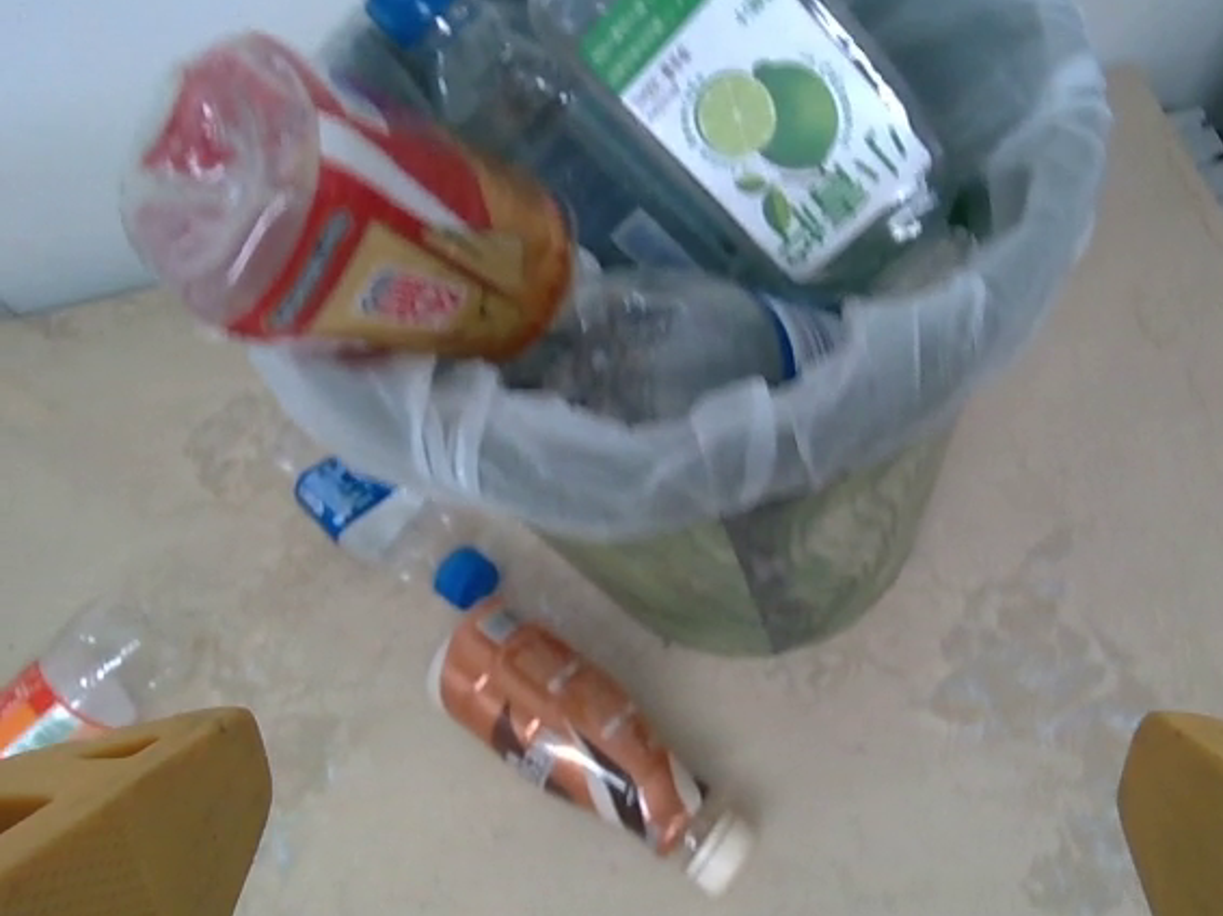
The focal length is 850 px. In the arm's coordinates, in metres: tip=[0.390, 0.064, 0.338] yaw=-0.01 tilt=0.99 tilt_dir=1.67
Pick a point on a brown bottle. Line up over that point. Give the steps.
Brown bottle: at (573, 742)
Spot straight below the gripper: (815, 882)
Error right in the image ≈ -0.098 m
Error up in the image ≈ 0.052 m
Image right, in the arm's axes = (cos(yaw), sin(yaw)) = (cos(-0.01), sin(-0.01)) = (1.000, -0.010)
Image up, in the arm's axes = (-sin(yaw), cos(yaw)) = (0.010, 1.000)
Move = error right × image right + error up × image up = -0.098 × (1.000, -0.010) + 0.052 × (0.010, 1.000) = (-0.097, 0.053) m
New position = tip + move = (0.390, 0.064) + (-0.097, 0.053) = (0.293, 0.117) m
Distance to move = √((-0.097)² + 0.053²) = 0.111 m
Lined up to begin with (within 0.02 m)? 0.111 ≥ 0.02, so no
